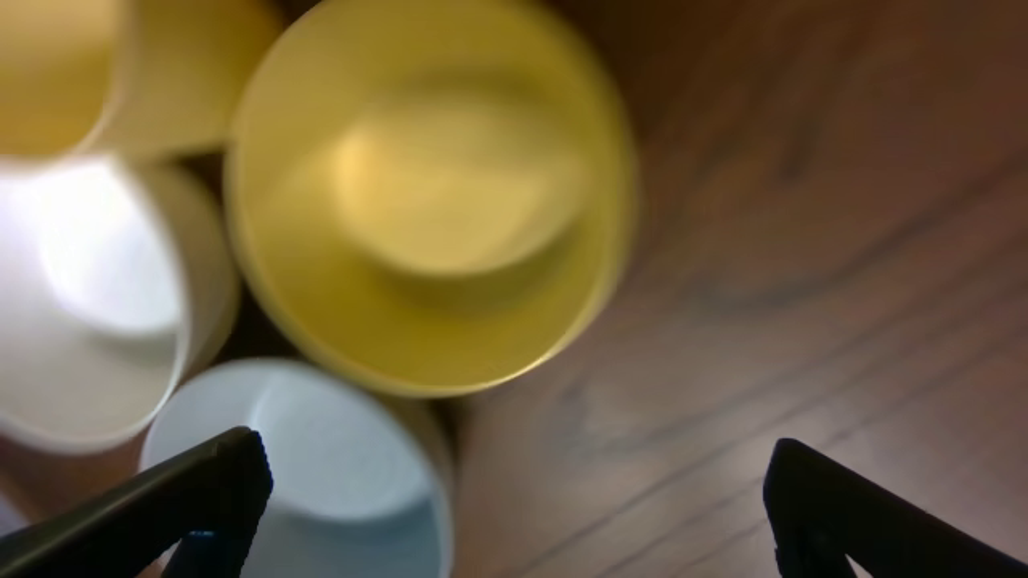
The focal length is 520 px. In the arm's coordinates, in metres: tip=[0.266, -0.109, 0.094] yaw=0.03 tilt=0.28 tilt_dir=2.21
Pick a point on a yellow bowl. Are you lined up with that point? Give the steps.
Yellow bowl: pixel (429, 328)
Going straight down, the gripper lands at: (546, 358)
Offset right in the image: about -0.046 m
Offset up in the image: about 0.000 m
Image right, in the arm's axes = (cos(yaw), sin(yaw)) = (cos(0.03), sin(0.03)) = (1.000, 0.030)
Image up, in the arm's axes = (-sin(yaw), cos(yaw)) = (-0.030, 1.000)
Move = offset right * image right + offset up * image up = -0.046 * (1.000, 0.030) + 0.000 * (-0.030, 1.000) = (-0.046, -0.001) m
Target = tip + move = (0.266, -0.109) + (-0.046, -0.001) = (0.220, -0.110) m
Length of the move = sqrt((-0.046)^2 + (-0.001)^2) = 0.046 m
Lined up (within 0.02 m)? 0.046 >= 0.02, so no
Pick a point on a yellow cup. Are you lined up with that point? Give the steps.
Yellow cup: pixel (126, 71)
Going straight down, the gripper lands at: (546, 358)
Offset right in the image: about -0.092 m
Offset up in the image: about 0.078 m
Image right, in the arm's axes = (cos(yaw), sin(yaw)) = (cos(0.03), sin(0.03)) = (1.000, 0.030)
Image up, in the arm's axes = (-sin(yaw), cos(yaw)) = (-0.030, 1.000)
Move = offset right * image right + offset up * image up = -0.092 * (1.000, 0.030) + 0.078 * (-0.030, 1.000) = (-0.094, 0.075) m
Target = tip + move = (0.266, -0.109) + (-0.094, 0.075) = (0.172, -0.034) m
Length of the move = sqrt((-0.094)^2 + 0.075^2) = 0.120 m
Lined up (within 0.02 m)? 0.120 >= 0.02, so no
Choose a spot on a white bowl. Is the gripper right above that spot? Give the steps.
White bowl: pixel (355, 522)
Going straight down, the gripper lands at: (546, 358)
Offset right in the image: about -0.088 m
Offset up in the image: about -0.097 m
Image right, in the arm's axes = (cos(yaw), sin(yaw)) = (cos(0.03), sin(0.03)) = (1.000, 0.030)
Image up, in the arm's axes = (-sin(yaw), cos(yaw)) = (-0.030, 1.000)
Move = offset right * image right + offset up * image up = -0.088 * (1.000, 0.030) + (-0.097) * (-0.030, 1.000) = (-0.085, -0.100) m
Target = tip + move = (0.266, -0.109) + (-0.085, -0.100) = (0.181, -0.209) m
Length of the move = sqrt((-0.085)^2 + (-0.100)^2) = 0.131 m
Lined up (within 0.02 m)? 0.131 >= 0.02, so no
